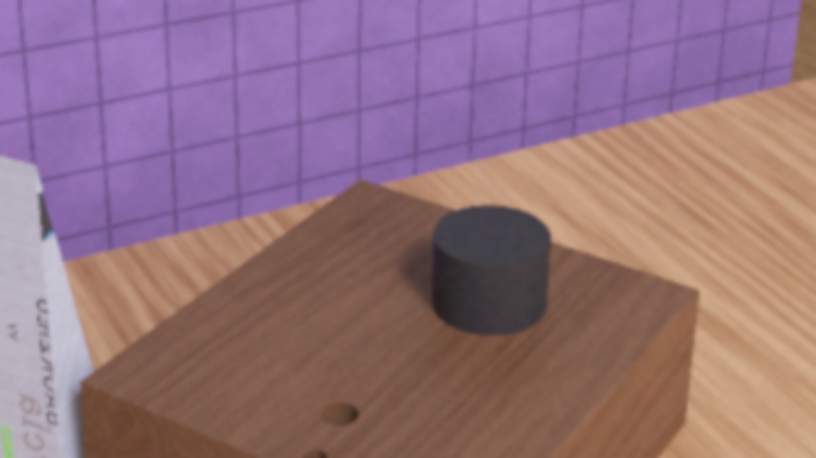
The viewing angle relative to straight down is 59°.
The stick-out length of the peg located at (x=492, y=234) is 0.030 m.
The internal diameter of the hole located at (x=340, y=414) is 0.013 m.
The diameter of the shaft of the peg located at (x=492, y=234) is 0.044 m.
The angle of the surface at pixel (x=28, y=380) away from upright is 0°.
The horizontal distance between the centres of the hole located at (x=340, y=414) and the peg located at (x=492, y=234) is 0.087 m.
